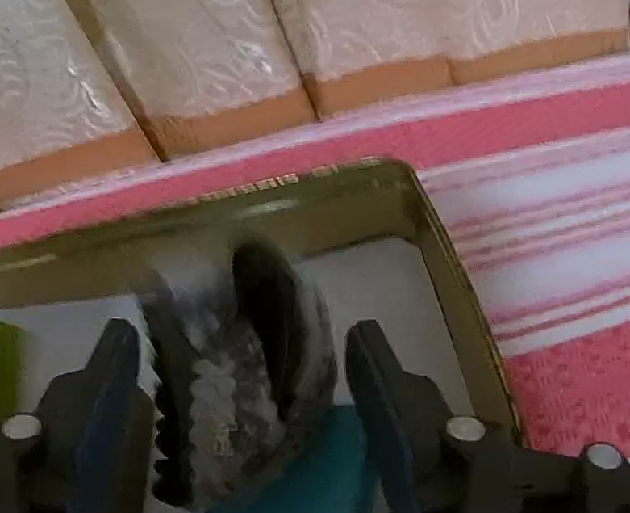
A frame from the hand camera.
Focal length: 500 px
I'm wondering how far the spot at pixel (69, 152) is from the spot at pixel (524, 215). [mm] A rough figure will do.
Answer: 289 millimetres.
I'm wondering how far the spot at pixel (441, 43) is from the spot at pixel (99, 279). [mm] A rough figure will do.
Answer: 246 millimetres.
I'm wondering how far the spot at pixel (19, 49) is from the spot at pixel (558, 346). [mm] A rough figure will do.
Answer: 324 millimetres.
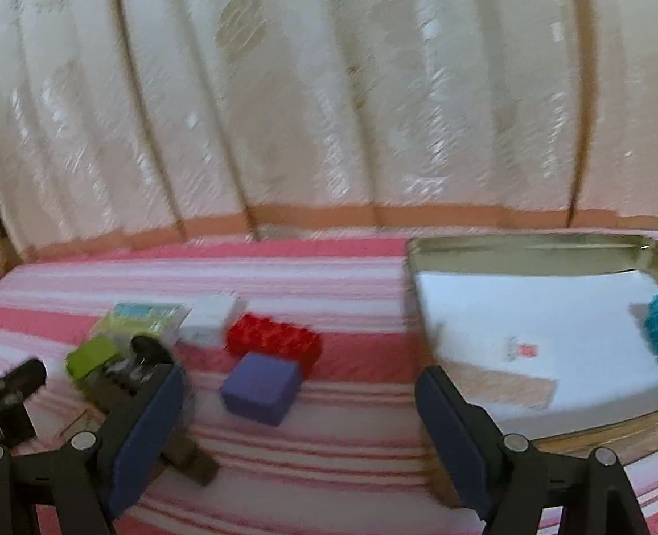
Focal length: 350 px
I'm wondering how far the spot at pixel (131, 275) is from the spot at pixel (281, 135). [mm] A rough figure will do.
Answer: 245 millimetres.
I'm wondering how far the spot at pixel (80, 425) is from the spot at pixel (209, 387). [mm] A rough figure will do.
Answer: 94 millimetres.
I'm wondering how far the spot at pixel (305, 225) is from the spot at pixel (78, 141). [mm] A rough figure will do.
Answer: 339 millimetres.
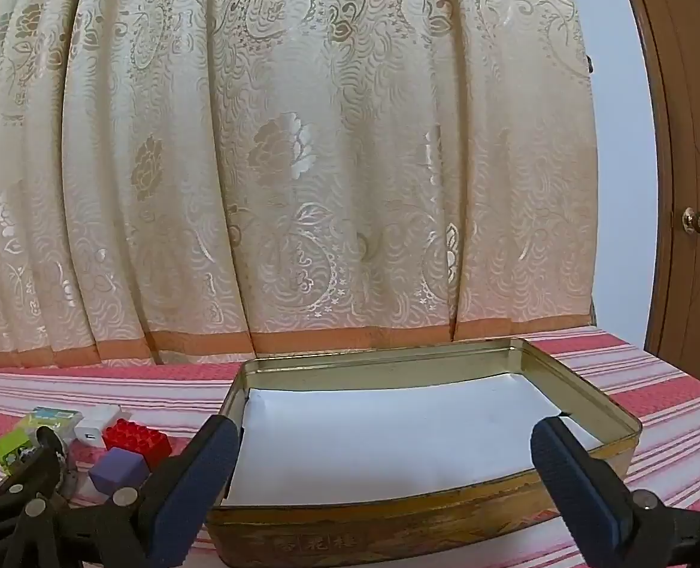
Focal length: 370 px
I'm wondering how far the spot at pixel (647, 308) is from the spot at pixel (479, 154). [mm] A rough figure will do.
Answer: 547 millimetres.
I'm wondering how far the spot at pixel (103, 300) is from the spot at pixel (257, 521). [mm] A rough figure will do.
Answer: 403 millimetres.
I'm wondering how far the spot at pixel (151, 208) is from the spot at pixel (375, 252). [mm] A rough figure will do.
Answer: 302 millimetres.
